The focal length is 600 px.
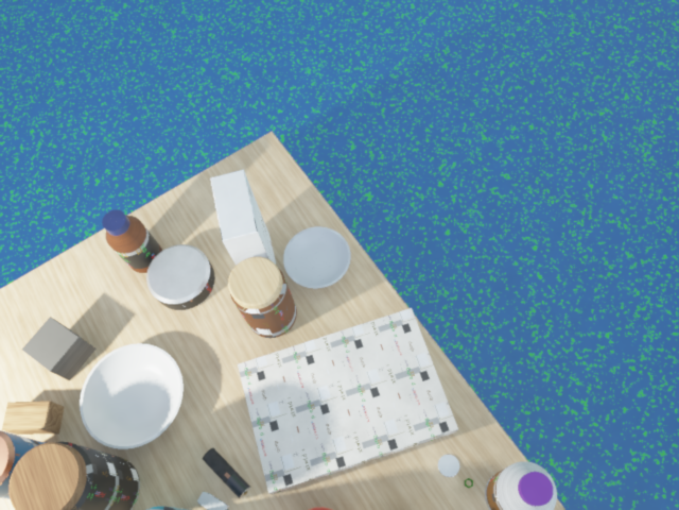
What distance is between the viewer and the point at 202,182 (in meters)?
0.892

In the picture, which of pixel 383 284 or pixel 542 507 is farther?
pixel 383 284

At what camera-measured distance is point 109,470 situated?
25.20 inches

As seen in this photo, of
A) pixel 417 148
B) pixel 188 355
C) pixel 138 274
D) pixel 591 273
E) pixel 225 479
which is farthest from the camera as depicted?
pixel 417 148

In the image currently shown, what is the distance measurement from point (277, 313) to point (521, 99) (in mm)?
1215

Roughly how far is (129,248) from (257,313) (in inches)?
8.02

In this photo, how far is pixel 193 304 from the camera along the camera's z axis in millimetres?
796

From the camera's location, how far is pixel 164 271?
795mm

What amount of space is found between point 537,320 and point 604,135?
56.1 centimetres

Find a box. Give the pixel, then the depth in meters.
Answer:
(240, 218), 0.667 meters

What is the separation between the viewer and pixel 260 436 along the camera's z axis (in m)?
0.710

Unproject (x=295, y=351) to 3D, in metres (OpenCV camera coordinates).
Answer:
(-0.055, 0.119, 0.750)

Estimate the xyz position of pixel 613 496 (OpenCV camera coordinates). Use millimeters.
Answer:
(559, 492, 1230)

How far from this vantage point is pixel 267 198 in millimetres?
872

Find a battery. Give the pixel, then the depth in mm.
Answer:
(226, 473), 699 mm

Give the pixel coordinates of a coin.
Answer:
(448,465)

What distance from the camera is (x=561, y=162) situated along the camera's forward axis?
156.8cm

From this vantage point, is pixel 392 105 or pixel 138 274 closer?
pixel 138 274

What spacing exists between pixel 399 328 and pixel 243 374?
0.201m

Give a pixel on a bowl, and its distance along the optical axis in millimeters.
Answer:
(316, 257), 822 millimeters

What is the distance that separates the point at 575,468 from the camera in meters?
1.257
